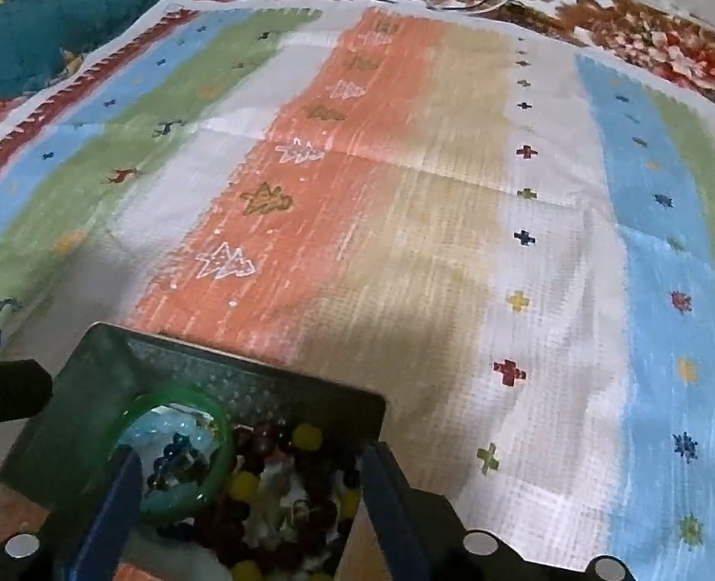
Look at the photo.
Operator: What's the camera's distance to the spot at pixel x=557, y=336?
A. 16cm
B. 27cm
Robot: B.
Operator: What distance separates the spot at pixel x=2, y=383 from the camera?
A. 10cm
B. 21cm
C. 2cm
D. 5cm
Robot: A.
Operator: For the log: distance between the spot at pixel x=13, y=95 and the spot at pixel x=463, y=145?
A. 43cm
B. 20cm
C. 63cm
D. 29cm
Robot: C.
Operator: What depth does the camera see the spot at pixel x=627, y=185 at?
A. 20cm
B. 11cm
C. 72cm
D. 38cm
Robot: D.
